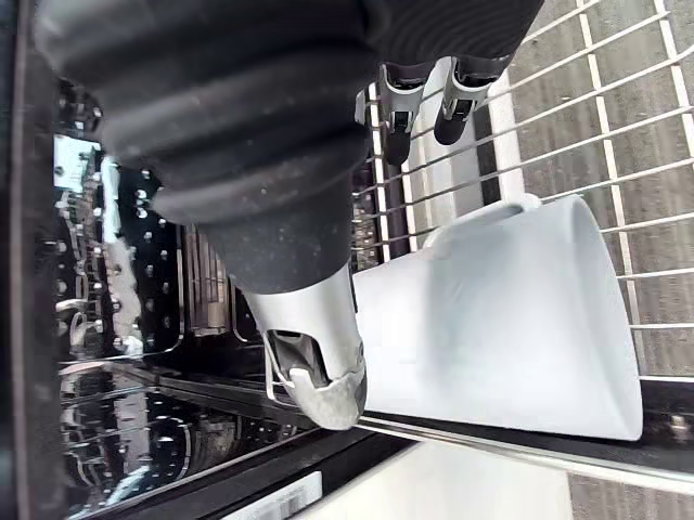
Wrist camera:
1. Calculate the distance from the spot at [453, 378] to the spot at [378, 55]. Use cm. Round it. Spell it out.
eleven centimetres
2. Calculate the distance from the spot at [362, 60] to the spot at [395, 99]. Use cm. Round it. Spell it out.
eleven centimetres
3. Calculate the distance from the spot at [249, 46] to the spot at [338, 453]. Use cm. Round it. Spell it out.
twenty-seven centimetres
